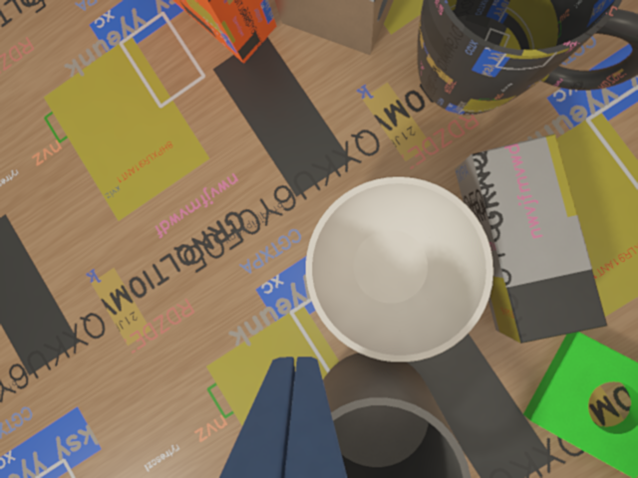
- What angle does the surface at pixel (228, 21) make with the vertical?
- About 0 degrees.
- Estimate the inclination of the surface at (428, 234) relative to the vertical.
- About 41 degrees.
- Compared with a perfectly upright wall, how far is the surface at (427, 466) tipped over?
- About 0 degrees.
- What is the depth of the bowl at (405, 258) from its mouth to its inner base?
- About 1.6 inches.
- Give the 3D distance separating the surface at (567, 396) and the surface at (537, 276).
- About 3.0 inches.
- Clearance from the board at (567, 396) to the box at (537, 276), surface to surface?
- About 0.3 inches.
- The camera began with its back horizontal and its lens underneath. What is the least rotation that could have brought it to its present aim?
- About 6 degrees.
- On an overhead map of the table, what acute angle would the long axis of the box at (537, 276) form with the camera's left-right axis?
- About 77 degrees.
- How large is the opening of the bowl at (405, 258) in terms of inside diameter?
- About 3.3 inches.
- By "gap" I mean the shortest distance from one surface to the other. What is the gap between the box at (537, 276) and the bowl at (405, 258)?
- About 0.3 inches.
